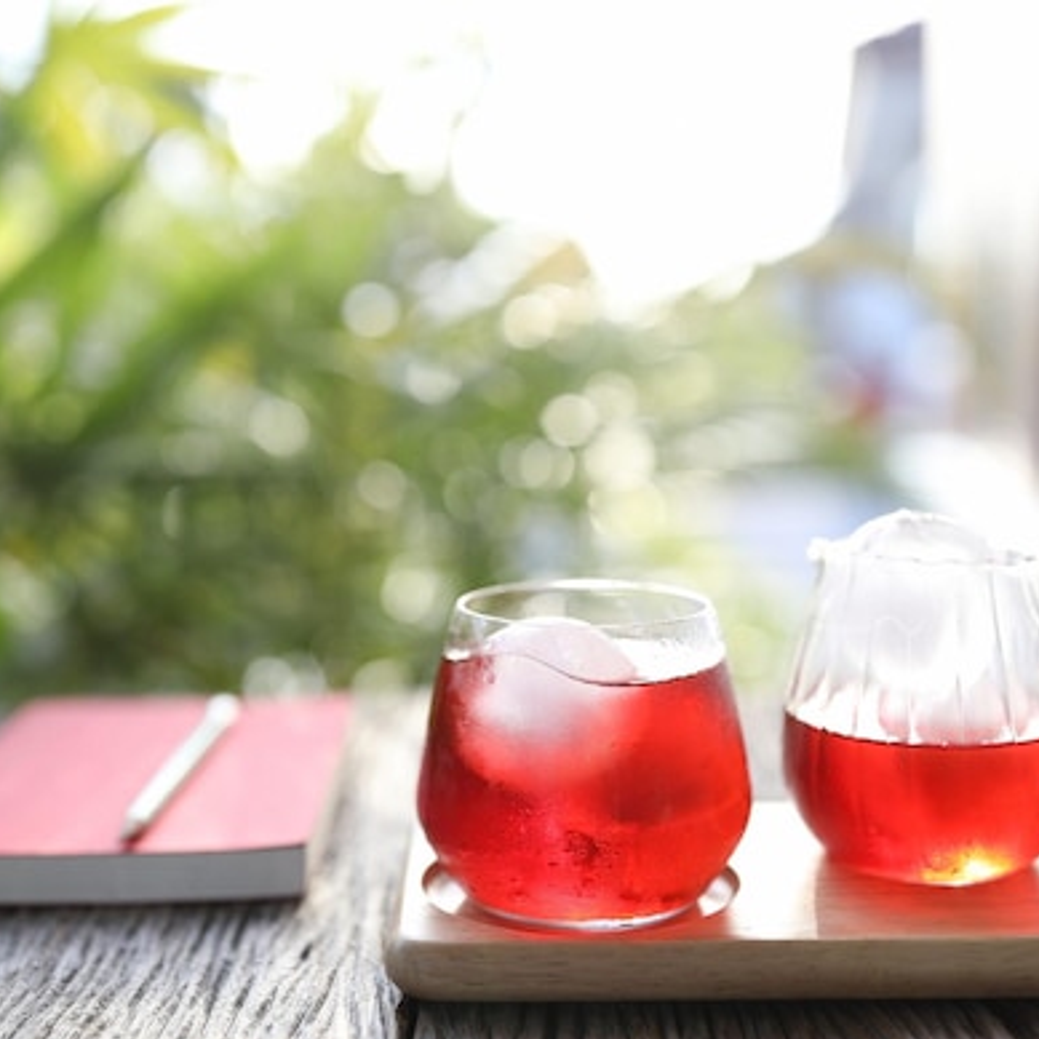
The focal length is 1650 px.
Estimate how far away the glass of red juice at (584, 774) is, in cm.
58.7
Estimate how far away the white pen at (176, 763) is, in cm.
78.0
